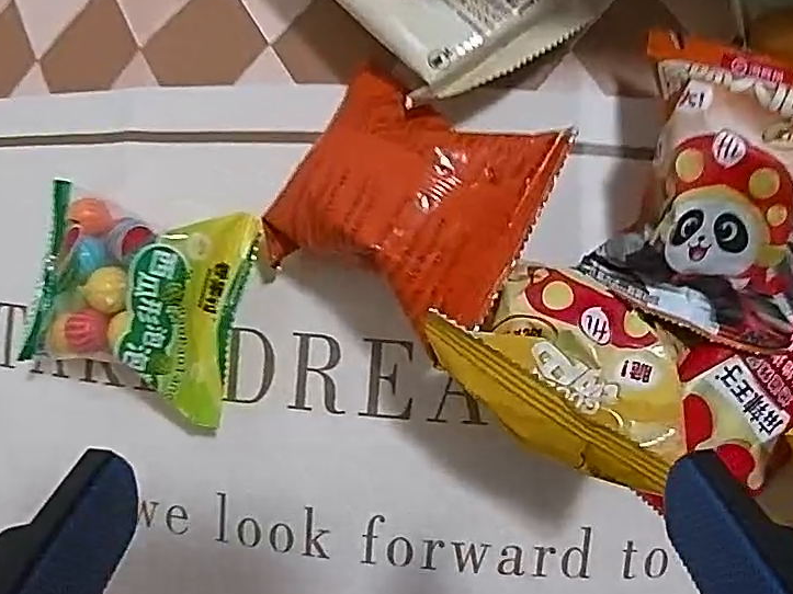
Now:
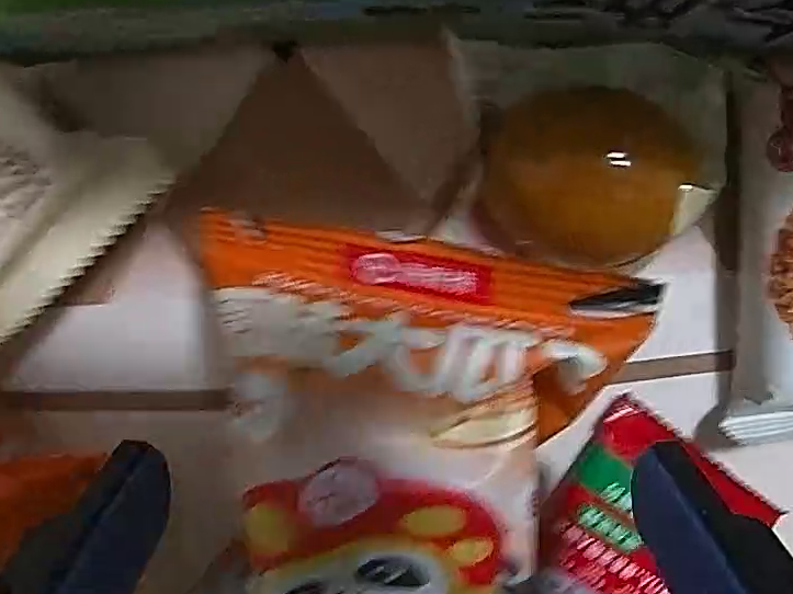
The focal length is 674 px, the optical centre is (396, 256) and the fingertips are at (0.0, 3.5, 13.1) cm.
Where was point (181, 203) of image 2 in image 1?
[587, 42]
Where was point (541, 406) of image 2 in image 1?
out of view
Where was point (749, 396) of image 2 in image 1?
out of view
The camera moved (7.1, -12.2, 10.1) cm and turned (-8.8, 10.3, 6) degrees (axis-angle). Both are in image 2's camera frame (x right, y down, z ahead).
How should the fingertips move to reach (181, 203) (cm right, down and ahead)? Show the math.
In image 1: (587, 42)
Lens distortion: too large to triangulate
Depth by eye ~ 14.9 cm
Right of the camera = (x - centre x) * depth / focal length = (181 - 396) * 14.9 / 674 = -4.8 cm
Down from the camera = (y - centre y) * depth / focal length = (203 - 256) * 14.9 / 674 = -1.2 cm
Offset = (right, down, depth) - fingertips = (-4.8, -1.2, 14.9) - (0.0, 3.5, 13.1) = (-4.8, -4.7, 1.8) cm
Between the fingers? no
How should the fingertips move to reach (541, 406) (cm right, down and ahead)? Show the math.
In image 1: out of view, so can't triangulate
Depth by eye ~ 14.6 cm
Right of the camera = (x - centre x) * depth / focal length = (541 - 396) * 14.6 / 674 = 3.1 cm
Down from the camera = (y - centre y) * depth / focal length = (406 - 256) * 14.6 / 674 = 3.2 cm
Offset = (right, down, depth) - fingertips = (3.1, 3.2, 14.6) - (0.0, 3.5, 13.1) = (3.1, -0.3, 1.5) cm
Between the fingers? maybe
